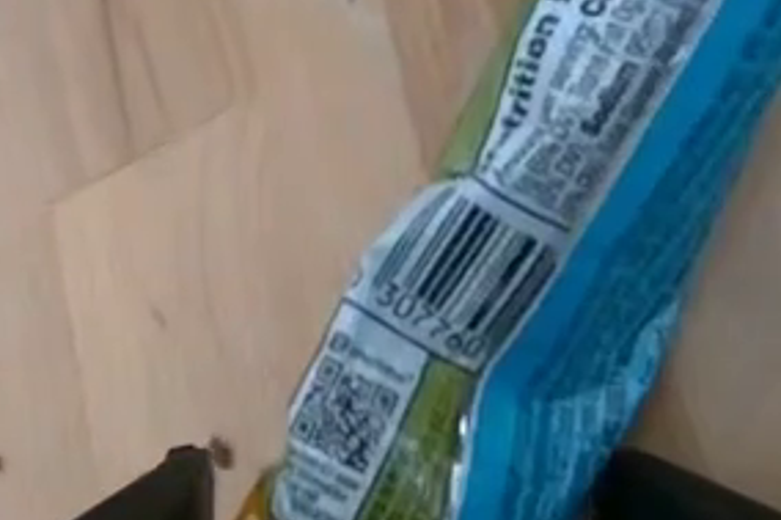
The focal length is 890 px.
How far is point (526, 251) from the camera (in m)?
0.086
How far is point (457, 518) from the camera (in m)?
0.088
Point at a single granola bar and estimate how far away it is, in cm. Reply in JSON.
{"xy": [545, 301], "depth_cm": 8.6}
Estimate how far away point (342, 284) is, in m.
0.119
